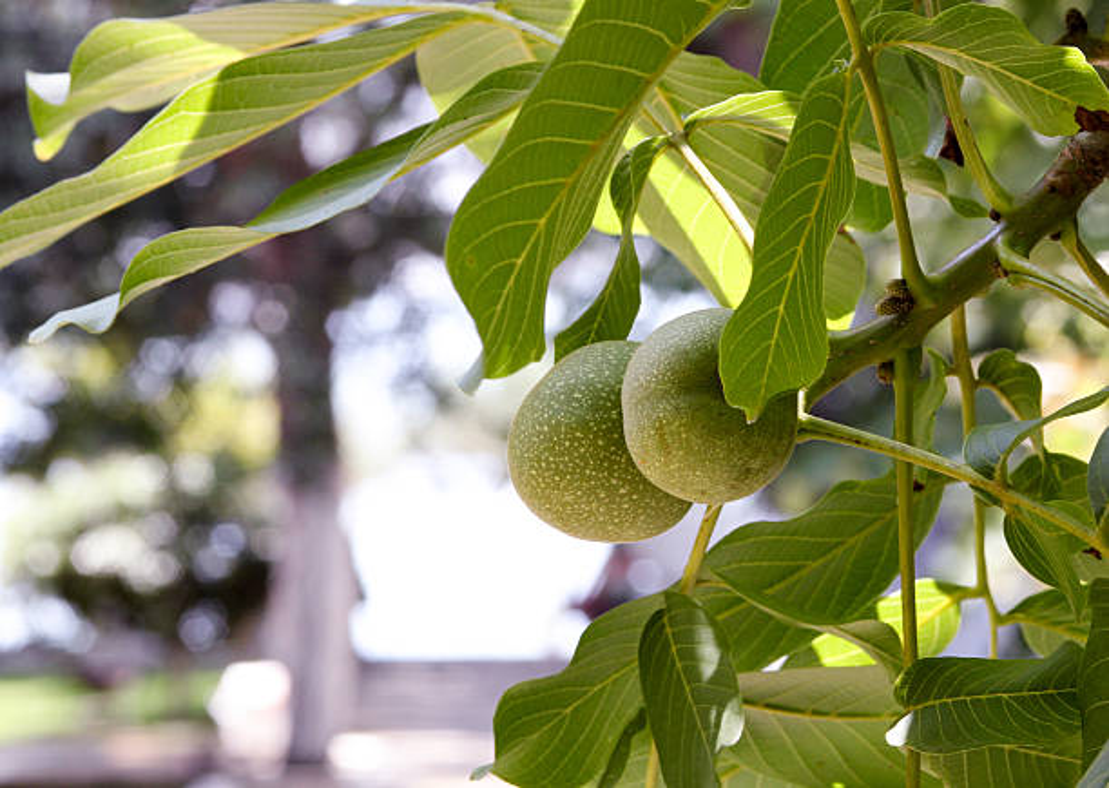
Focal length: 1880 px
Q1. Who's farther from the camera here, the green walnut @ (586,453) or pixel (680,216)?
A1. Pixel (680,216)

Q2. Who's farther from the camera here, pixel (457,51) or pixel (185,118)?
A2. Pixel (457,51)

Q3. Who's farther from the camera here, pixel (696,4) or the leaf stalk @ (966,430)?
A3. The leaf stalk @ (966,430)

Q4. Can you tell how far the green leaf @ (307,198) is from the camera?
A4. 457 mm

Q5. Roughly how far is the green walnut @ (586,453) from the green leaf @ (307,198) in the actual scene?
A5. 92 mm

